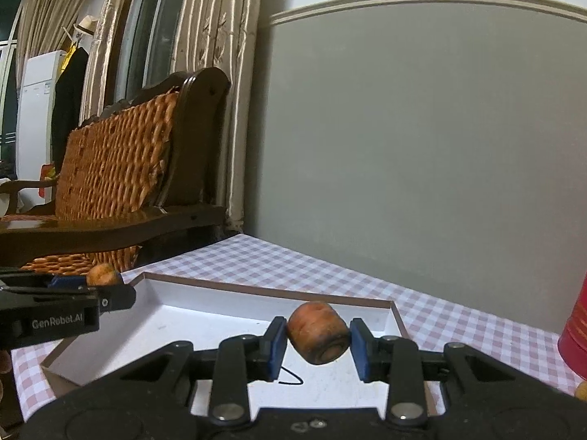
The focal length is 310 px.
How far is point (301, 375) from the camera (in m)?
0.284
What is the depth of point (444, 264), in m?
0.498
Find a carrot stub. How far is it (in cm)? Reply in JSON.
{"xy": [319, 332], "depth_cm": 13.0}
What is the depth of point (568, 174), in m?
0.340
